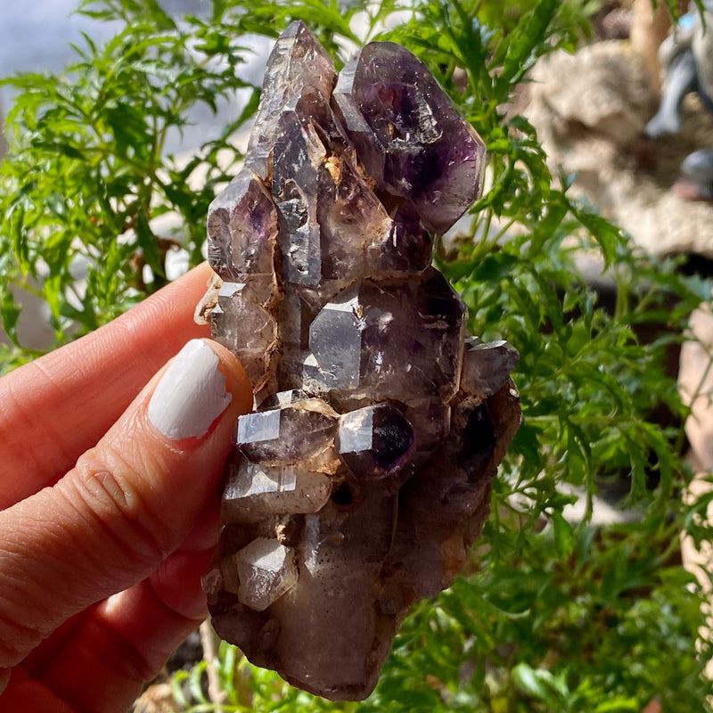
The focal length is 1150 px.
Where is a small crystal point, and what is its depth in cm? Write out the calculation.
Location: (286, 432)
Endpoints: (235, 443), (336, 422)
Size in the image = √((336 - 235)² + (443 - 422)²) = 103 px
Real size ≈ 1.5 cm
Depth = focal length × real size / size in the image = 1150 × 1.5 / 103 = 16.7 cm
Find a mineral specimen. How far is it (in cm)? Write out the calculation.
Location: (348, 364)
Endpoints: (338, 696), (364, 49)
Size in the image = √((364 - 338)² + (696 - 49)²) = 648 px
Real size ≈ 9.5 cm
Depth = focal length × real size / size in the image = 1150 × 9.5 / 648 = 16.9 cm
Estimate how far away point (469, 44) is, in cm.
19.3
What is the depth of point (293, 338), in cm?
17.2
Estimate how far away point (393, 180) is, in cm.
16.2
